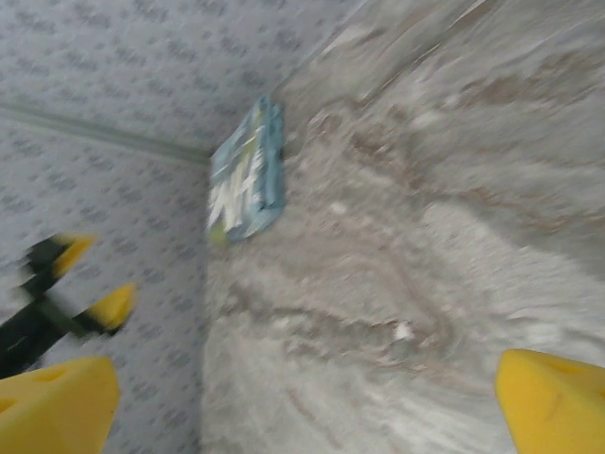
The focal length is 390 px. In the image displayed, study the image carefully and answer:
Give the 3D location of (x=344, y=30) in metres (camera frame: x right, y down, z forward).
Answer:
(0.058, -0.276, 0.538)

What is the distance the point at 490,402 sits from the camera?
30.7cm

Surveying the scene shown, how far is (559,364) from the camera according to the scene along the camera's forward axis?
8.1 cm

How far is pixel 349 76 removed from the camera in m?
0.52

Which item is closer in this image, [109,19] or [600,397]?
[600,397]

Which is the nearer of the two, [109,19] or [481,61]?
[481,61]

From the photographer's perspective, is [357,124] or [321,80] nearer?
[357,124]

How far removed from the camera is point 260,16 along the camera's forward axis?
0.55 meters

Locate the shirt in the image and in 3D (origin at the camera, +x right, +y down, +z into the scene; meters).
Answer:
(247, 175), at (-0.092, -0.084, 0.640)

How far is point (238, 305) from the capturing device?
68.8 centimetres

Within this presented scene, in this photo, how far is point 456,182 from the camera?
1.179ft

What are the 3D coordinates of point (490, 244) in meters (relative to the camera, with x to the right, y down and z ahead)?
(0.159, 0.015, 0.326)

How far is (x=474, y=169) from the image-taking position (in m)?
0.35

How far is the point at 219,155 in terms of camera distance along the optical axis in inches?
31.78

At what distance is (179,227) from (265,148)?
0.37 meters

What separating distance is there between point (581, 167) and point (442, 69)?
174 millimetres

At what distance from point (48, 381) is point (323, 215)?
45.1cm

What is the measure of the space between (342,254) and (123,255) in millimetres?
533
